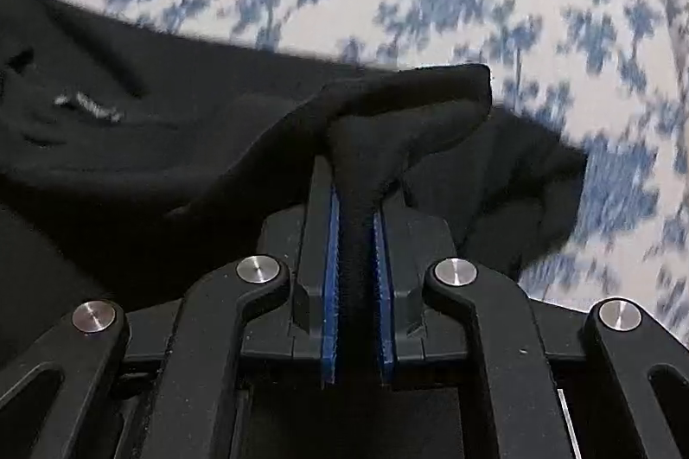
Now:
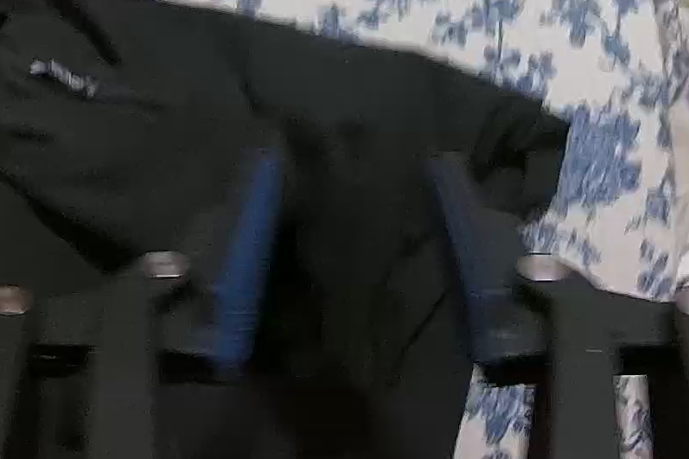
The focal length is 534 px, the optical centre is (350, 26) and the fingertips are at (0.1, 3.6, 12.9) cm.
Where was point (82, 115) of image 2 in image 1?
[108, 142]
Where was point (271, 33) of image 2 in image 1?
[292, 66]
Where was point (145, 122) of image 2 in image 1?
[171, 158]
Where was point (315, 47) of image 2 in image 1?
[336, 84]
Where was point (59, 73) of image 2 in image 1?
[84, 103]
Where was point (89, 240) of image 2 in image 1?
[111, 273]
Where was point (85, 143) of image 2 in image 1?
[111, 171]
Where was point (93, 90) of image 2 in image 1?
[118, 119]
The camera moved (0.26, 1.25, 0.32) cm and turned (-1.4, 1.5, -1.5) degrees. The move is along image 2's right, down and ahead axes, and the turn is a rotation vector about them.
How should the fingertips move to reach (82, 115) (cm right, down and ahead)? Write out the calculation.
Match in image 1: (108, 142)
Lens distortion: too large to triangulate
Depth by eye ≈ 24.2 cm
Right of the camera ≈ -13.5 cm
Down from the camera ≈ 4.5 cm
Offset = (right, down, depth) − fingertips = (-13.5, 4.5, 24.2) − (0.1, 3.6, 12.9) = (-13.6, 0.9, 11.3) cm
Is that point where the fingertips would close? no
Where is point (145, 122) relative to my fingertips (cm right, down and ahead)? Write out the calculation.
Match in image 1: (171, 158)
Lens distortion: too large to triangulate
Depth by eye ≈ 24.3 cm
Right of the camera ≈ -9.9 cm
Down from the camera ≈ 4.6 cm
Offset = (right, down, depth) − fingertips = (-9.9, 4.6, 24.3) − (0.1, 3.6, 12.9) = (-10.0, 1.0, 11.4) cm
Is that point where the fingertips would close? no
